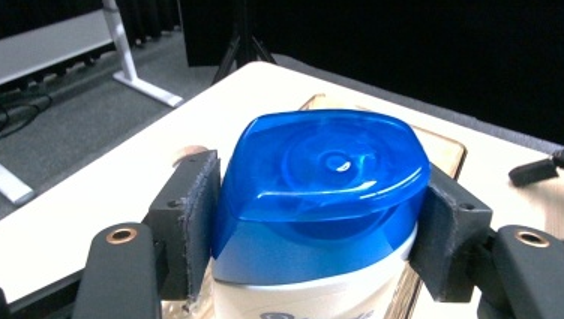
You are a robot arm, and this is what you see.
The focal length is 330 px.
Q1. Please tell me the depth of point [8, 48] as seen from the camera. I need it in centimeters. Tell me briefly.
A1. Measured from the camera, point [8, 48] is 125.0 cm away.

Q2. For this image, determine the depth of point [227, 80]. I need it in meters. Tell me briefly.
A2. Point [227, 80] lies at roughly 0.513 m from the camera.

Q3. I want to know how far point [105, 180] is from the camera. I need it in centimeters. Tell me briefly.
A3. The range from the camera to point [105, 180] is 34.9 cm.

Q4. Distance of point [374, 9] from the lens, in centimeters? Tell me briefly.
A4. Point [374, 9] appears at a camera distance of 104.1 cm.

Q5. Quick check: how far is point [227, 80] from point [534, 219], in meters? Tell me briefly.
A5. The estimated distance from point [534, 219] to point [227, 80] is 0.431 m.

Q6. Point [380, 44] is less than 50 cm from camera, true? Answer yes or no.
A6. no

